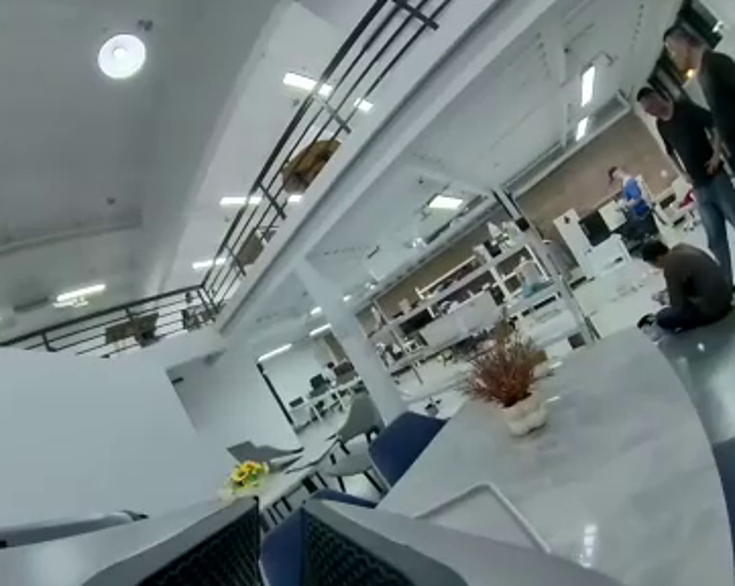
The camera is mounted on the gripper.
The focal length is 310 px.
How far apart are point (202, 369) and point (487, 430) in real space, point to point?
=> 5.28 meters
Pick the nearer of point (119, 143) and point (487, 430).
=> point (487, 430)
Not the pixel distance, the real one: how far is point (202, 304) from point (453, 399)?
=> 4.32 meters
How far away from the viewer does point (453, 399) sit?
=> 3.59 meters
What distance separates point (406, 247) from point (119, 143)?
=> 4.70 meters
